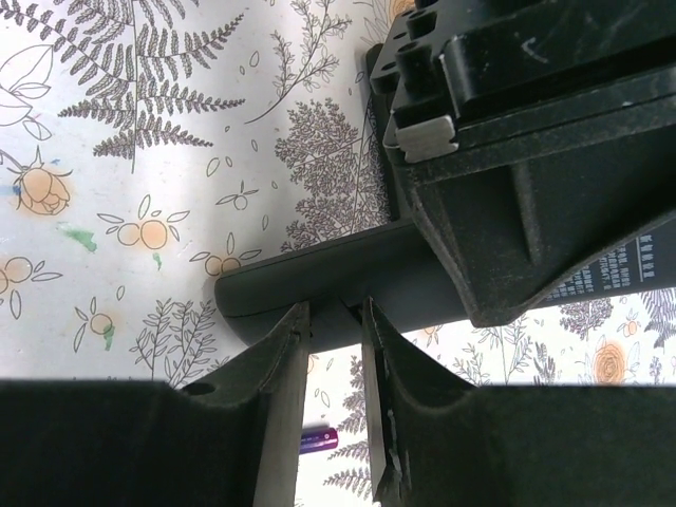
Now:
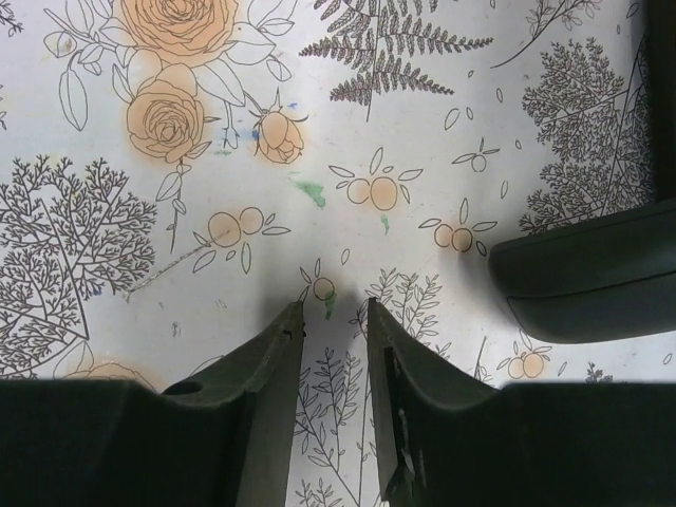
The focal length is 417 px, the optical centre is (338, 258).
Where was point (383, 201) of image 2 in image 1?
[154, 241]
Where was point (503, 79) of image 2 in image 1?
[256, 132]
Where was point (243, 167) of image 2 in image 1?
[5, 220]
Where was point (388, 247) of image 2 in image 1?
[162, 281]
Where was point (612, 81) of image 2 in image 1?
[348, 131]
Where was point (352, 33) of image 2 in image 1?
[111, 96]
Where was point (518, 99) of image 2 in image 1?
[271, 148]
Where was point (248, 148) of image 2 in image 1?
[9, 202]
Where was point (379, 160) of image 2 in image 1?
[147, 205]
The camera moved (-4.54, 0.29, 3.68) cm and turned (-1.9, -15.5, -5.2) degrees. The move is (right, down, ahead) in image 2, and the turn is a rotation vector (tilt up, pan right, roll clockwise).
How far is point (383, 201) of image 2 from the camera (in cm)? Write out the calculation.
Same point in image 1: (154, 241)
Lens distortion: small
Corrected for the turn = (154, 241) rotated by (1.9, 15.5, 5.2) degrees = (279, 218)
Parallax in x = 279 − 383 = -104 px
Pixels from centre = 279 − 338 = -59 px
Depth = (focal length × move right − pixels from centre × move ahead) ÷ parallax = (417 × (-4.54) − (-59) × 3.68) ÷ (-104) = (-1893.18 − (-217.12)) ÷ (-104) = -1676.06 ÷ (-104) = 16.1 cm
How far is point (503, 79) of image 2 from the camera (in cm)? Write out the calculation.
Same point in image 1: (256, 132)
Lens distortion: small
Corrected for the turn = (256, 132) rotated by (1.9, 15.5, 5.2) degrees = (382, 117)
Parallax in x = 382 − 503 = -121 px
Pixels from centre = 382 − 338 = 44 px
Depth = (focal length × move right − pixels from centre × move ahead) ÷ parallax = (417 × (-4.54) − 44 × 3.68) ÷ (-121) = (-1893.18 − 161.92) ÷ (-121) = -2055.1 ÷ (-121) = 17.0 cm
